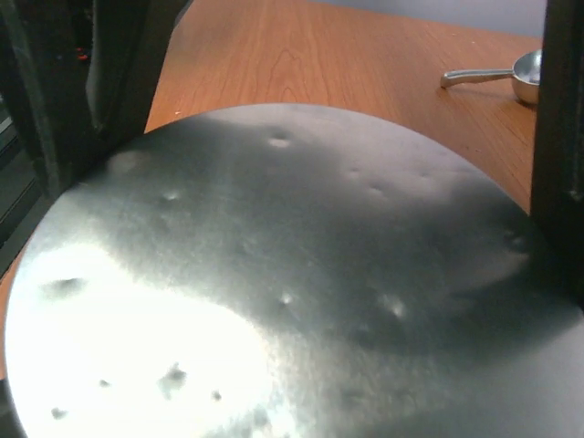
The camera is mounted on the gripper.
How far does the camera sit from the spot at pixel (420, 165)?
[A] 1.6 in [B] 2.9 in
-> B
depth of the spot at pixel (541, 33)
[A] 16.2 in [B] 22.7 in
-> B
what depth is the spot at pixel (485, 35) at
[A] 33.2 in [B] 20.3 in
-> B
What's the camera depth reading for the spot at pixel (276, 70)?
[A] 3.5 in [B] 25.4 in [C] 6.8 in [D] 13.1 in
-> D
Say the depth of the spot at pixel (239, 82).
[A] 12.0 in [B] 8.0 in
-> A
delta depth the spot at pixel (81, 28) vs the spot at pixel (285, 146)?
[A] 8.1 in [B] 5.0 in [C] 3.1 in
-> A
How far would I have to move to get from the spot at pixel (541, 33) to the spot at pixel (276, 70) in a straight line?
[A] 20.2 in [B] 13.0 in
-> A
